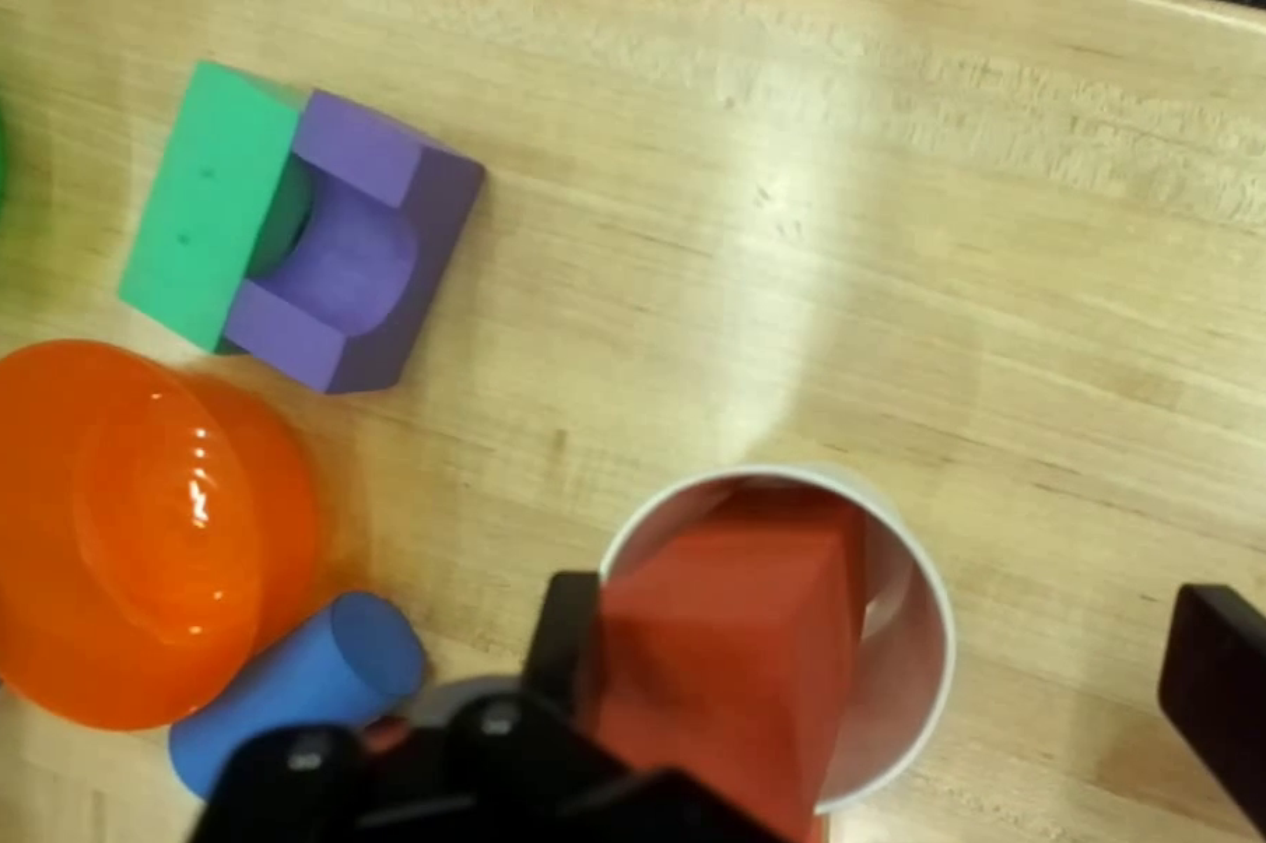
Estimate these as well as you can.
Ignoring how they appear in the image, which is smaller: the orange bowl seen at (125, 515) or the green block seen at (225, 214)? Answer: green block
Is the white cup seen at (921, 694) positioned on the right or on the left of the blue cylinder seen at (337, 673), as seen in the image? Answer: right
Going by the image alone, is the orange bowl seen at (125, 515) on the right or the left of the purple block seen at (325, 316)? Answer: left
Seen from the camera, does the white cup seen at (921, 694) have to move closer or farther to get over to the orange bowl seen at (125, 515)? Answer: farther
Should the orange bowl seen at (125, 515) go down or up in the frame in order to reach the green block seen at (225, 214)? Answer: up
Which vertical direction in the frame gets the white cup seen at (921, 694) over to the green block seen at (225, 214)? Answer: up
